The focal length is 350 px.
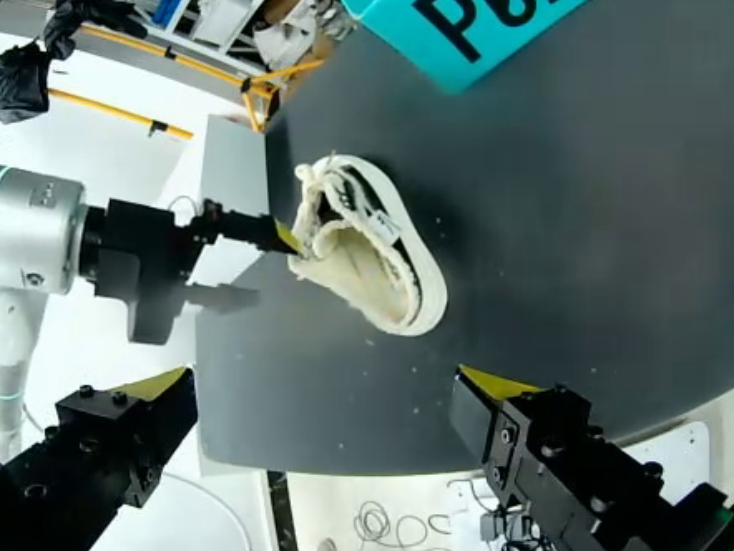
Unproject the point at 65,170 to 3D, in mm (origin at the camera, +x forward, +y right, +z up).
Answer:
(1259, -1553, 530)

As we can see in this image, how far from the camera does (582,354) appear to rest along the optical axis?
0.23m

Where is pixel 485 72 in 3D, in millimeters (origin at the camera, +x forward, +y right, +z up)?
(325, 138, 220)

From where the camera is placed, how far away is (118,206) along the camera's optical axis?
22.6cm

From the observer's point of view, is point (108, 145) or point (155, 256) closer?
point (155, 256)

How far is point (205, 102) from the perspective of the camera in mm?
1966

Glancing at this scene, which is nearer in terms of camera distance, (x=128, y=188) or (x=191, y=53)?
(x=128, y=188)

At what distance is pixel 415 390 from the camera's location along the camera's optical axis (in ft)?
1.12

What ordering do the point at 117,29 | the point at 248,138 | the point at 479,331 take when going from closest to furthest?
the point at 479,331
the point at 248,138
the point at 117,29

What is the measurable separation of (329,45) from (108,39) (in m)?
1.41

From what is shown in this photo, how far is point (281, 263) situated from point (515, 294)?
38.2cm

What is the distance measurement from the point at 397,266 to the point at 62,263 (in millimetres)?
277

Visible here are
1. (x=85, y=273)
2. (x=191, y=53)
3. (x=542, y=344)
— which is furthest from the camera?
(x=191, y=53)

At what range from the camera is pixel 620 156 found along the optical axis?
0.738 ft

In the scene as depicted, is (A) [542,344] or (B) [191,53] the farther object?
(B) [191,53]

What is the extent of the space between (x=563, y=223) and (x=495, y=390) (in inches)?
8.73

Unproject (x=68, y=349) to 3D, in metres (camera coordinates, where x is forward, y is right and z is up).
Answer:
(1.091, -1.273, -0.355)

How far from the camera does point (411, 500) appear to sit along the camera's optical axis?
1.10 m

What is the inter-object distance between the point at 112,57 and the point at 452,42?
233.3 cm

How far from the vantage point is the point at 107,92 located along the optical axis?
1.48m

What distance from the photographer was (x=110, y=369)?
1206mm

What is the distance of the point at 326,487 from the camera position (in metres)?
1.40

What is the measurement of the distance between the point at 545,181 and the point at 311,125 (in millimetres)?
431
